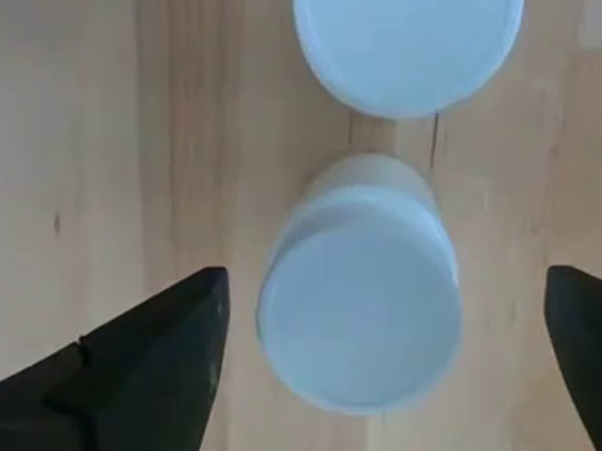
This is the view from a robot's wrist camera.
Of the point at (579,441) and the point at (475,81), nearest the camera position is the point at (475,81).
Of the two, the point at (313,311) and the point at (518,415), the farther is the point at (518,415).
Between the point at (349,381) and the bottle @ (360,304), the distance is 1.5 cm.
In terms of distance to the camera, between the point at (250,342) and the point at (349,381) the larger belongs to the point at (250,342).
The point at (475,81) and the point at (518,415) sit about 12.5 cm from each other.
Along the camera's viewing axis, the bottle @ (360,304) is 10.0 cm out.
